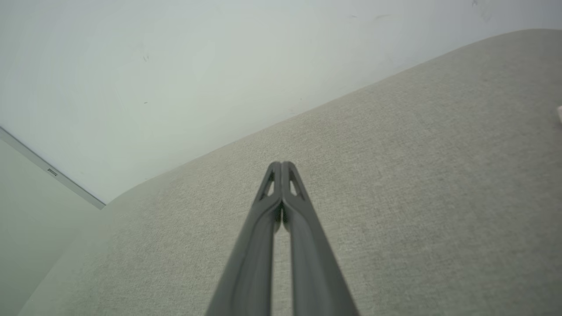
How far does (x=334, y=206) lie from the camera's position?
219mm

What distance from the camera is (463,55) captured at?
323mm

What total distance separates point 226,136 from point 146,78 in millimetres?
271

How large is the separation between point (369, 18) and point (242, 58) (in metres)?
0.307

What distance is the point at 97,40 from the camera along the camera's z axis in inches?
21.42

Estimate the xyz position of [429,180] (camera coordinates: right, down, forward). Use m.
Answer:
(0.134, 0.022, 0.192)

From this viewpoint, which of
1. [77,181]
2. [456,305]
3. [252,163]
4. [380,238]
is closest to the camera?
[456,305]

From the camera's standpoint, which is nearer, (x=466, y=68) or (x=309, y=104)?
(x=466, y=68)

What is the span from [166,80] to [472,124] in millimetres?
660

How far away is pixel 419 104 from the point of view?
0.275 metres

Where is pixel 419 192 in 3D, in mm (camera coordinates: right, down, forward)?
(123, 32, 188)

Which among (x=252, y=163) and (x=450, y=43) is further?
(x=450, y=43)

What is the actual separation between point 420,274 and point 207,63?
1.949ft

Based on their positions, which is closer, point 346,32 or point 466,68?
point 466,68

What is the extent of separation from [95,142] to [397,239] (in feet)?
3.122

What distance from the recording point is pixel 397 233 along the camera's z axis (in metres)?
0.173

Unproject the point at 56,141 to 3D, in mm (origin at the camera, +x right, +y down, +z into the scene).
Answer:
(-821, -56, 762)

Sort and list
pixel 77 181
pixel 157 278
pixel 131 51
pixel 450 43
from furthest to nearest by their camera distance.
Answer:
pixel 77 181
pixel 131 51
pixel 450 43
pixel 157 278

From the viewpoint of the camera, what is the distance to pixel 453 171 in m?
0.187

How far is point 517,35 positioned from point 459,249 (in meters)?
0.384

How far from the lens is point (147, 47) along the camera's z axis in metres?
0.546

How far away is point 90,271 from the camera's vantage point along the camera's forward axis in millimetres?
349

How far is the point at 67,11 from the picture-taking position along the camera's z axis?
50.7cm
